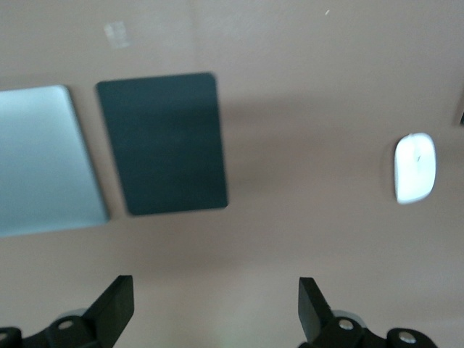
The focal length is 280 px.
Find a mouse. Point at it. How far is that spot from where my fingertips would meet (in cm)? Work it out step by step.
Where the fingertips would meet: at (216, 283), depth ≈ 16.4 cm
Mouse: at (415, 167), depth ≈ 43.4 cm
Ahead = object depth − fingertip depth = 43.4 − 16.4 = 27.0 cm
Right of the fingertips ≈ 29.2 cm
Down from the fingertips ≈ -7.8 cm
Total distance = √(ahead² + right² + down²) = √(27.0² + 29.2² + (-7.8)²) = 40.5 cm
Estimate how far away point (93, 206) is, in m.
0.432
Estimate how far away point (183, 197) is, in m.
0.445
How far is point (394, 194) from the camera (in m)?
0.468
